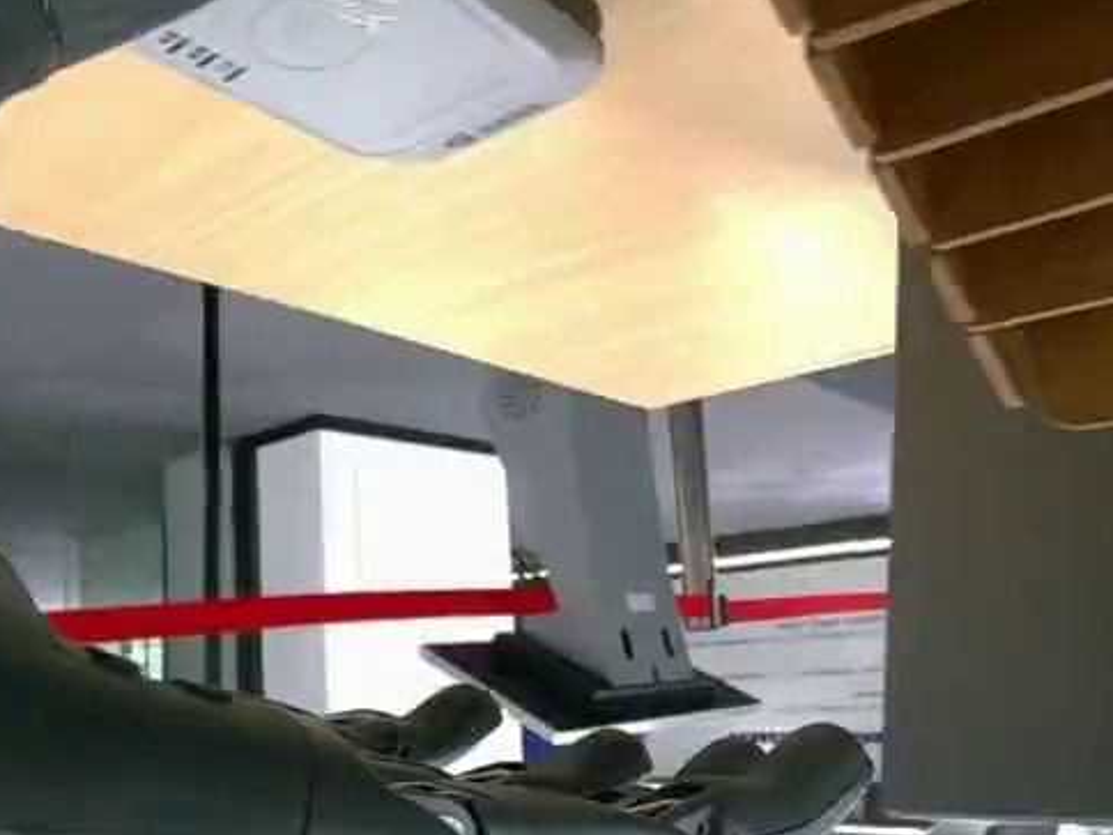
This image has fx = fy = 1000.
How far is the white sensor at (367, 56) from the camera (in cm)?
25.5
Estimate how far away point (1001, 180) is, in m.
0.185
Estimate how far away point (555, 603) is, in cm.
155.7
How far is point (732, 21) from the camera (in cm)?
28.5
